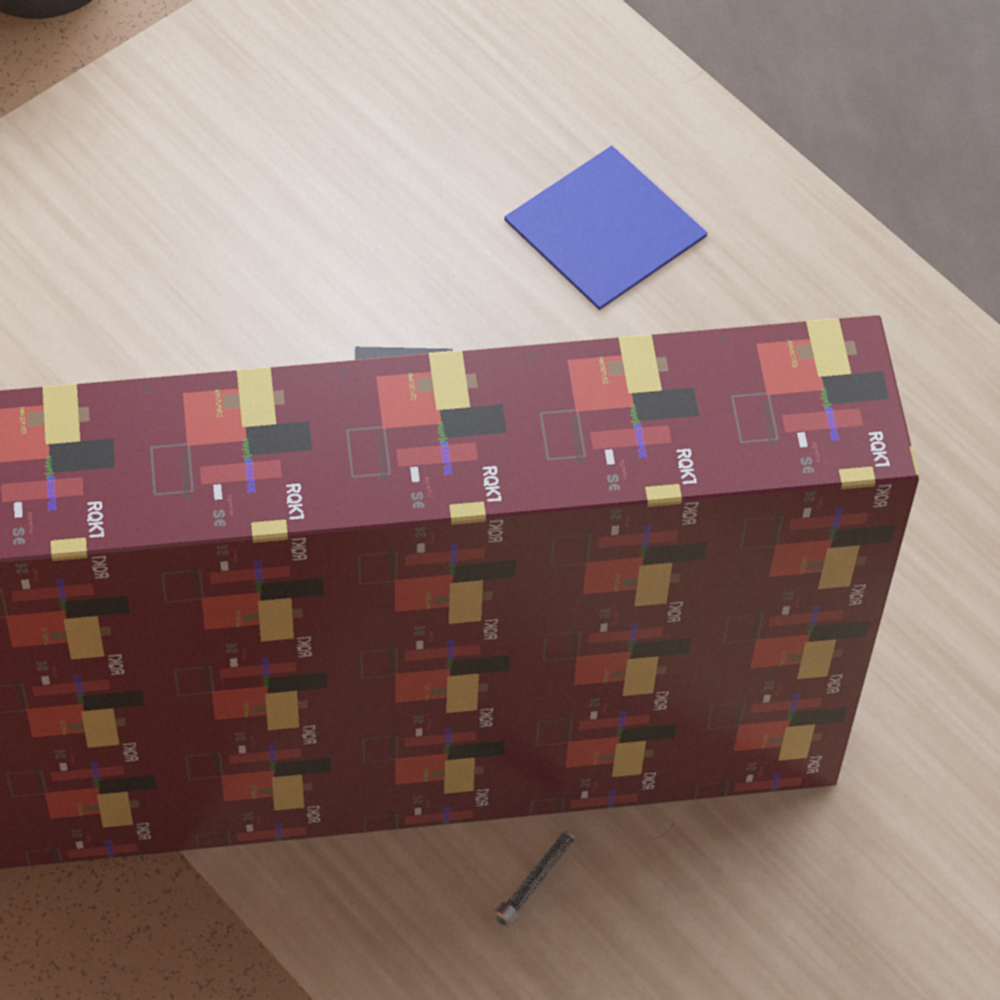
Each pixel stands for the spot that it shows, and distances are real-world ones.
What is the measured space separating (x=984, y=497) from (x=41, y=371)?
335 millimetres

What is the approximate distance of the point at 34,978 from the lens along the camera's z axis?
0.937 m

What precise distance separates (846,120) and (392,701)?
0.798 metres

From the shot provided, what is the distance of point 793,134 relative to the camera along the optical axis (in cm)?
167.2

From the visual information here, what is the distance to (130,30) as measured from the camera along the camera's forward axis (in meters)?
1.146

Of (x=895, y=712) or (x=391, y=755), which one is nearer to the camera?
(x=391, y=755)

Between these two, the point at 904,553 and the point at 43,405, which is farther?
the point at 904,553

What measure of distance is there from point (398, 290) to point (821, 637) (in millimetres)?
260

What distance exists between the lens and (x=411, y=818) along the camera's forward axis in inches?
37.84

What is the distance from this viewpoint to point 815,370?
84.0 cm

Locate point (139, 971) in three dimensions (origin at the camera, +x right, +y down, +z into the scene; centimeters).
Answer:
(-11.3, 14.8, 94.0)

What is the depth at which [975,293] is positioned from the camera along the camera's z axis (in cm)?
158.6

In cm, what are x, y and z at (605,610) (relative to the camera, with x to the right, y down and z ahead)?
(3.0, 3.2, 86.3)

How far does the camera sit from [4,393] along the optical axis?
0.828m

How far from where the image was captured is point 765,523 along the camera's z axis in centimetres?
83.3

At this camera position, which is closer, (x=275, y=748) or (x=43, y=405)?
(x=43, y=405)

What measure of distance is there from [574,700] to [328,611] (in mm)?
99

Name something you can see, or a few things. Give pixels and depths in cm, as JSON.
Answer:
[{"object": "bolt", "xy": [531, 882], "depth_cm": 95.3}]
